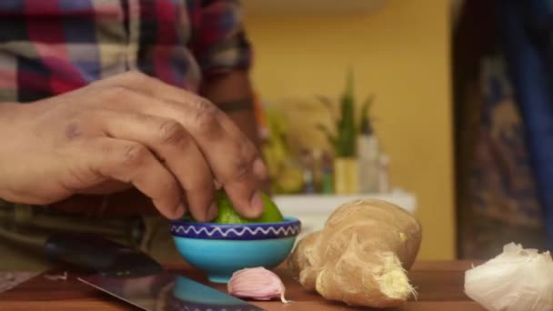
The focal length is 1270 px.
> Ignore everything else; how wide is the pink garlic clove? I need it in centimeters.
2.0 centimeters.
> Ignore everything else; how wide is the ginger root? I need it in centimeters.
8.2 centimeters.
> Between the blue ceramic bowl near [234, 245] and the pink garlic clove near [256, 285], how far is it? I need it in centimeters.
4.9 centimeters.
> What would a ruler say the pink garlic clove is, lengthwise? I need it in centimeters.
3.5 centimeters.
